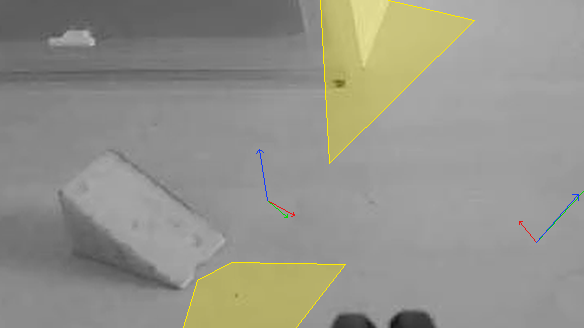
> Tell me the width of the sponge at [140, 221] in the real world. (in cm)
4.6 centimetres.
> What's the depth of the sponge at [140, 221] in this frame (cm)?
36.3 centimetres.
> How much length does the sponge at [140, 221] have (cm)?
6.9 centimetres.
